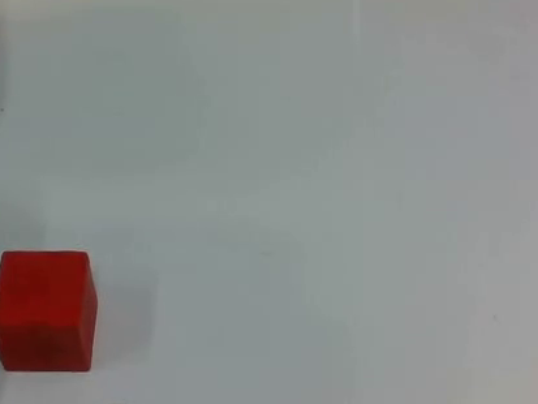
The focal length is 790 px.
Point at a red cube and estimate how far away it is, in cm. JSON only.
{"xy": [43, 309], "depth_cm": 41.6}
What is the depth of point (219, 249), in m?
0.498
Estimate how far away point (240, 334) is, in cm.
45.8
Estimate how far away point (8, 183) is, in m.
0.542
